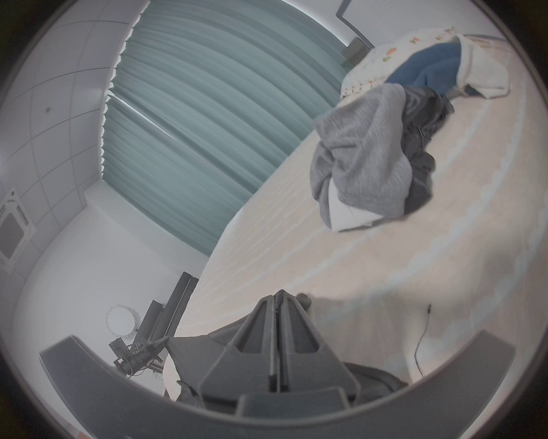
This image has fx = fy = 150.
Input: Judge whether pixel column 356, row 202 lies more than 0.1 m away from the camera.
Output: yes
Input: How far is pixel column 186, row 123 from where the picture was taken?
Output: roughly 1.2 m
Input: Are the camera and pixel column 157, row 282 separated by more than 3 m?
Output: no
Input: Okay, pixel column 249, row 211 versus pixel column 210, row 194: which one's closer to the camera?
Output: pixel column 249, row 211
